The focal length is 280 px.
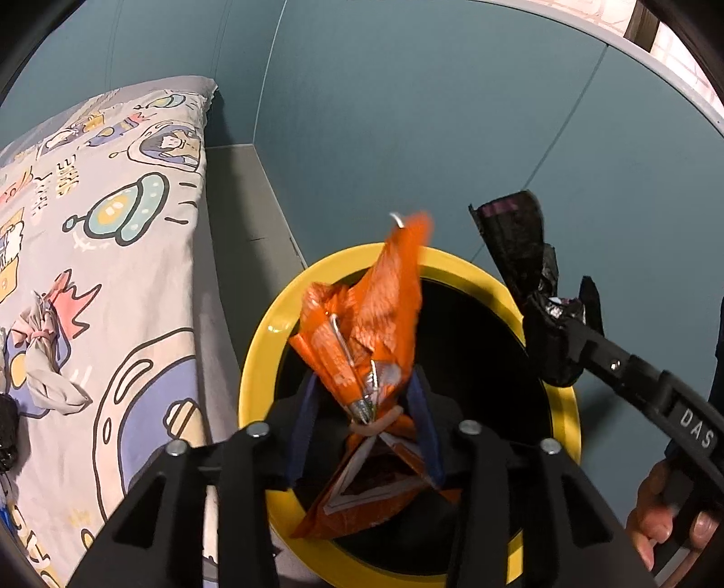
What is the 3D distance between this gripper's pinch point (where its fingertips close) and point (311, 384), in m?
0.031

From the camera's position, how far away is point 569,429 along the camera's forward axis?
0.578 ft

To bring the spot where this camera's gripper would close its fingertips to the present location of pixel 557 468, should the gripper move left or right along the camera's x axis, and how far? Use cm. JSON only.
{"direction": "right", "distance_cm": 5.5}

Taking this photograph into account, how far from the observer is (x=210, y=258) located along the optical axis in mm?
292

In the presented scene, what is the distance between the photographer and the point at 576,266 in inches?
9.33

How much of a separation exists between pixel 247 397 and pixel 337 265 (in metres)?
0.107

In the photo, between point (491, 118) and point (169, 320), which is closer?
point (169, 320)

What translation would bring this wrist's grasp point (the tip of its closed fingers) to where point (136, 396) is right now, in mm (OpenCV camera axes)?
(-166, 31, 17)

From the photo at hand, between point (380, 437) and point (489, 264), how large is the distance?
30.8 cm

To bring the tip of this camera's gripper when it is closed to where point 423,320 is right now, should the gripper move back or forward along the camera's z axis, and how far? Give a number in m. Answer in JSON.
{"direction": "forward", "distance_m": 0.142}

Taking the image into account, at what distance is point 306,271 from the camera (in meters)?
0.175

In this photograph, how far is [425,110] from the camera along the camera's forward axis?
1.160 ft

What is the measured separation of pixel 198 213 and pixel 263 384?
0.285 metres

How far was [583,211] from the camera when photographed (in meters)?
0.213

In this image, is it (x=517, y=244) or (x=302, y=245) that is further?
(x=302, y=245)

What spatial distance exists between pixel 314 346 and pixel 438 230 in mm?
350

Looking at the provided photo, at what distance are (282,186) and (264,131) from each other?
1.450 feet

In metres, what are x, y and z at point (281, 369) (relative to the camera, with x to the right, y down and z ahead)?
(-0.043, 0.033, 0.142)

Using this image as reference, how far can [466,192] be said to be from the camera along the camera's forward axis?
34.3 cm

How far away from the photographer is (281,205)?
103.5 cm

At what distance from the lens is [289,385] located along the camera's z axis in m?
0.151

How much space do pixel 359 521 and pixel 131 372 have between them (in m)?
0.191

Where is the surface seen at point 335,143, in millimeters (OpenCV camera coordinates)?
(-66, -406, 601)

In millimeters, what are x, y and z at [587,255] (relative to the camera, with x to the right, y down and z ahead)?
(241, -56, 222)

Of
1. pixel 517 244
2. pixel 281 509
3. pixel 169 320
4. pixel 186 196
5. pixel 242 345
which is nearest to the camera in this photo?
pixel 281 509

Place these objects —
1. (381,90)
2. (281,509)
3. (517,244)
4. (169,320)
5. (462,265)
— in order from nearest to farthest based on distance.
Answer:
(281,509) → (517,244) → (169,320) → (462,265) → (381,90)
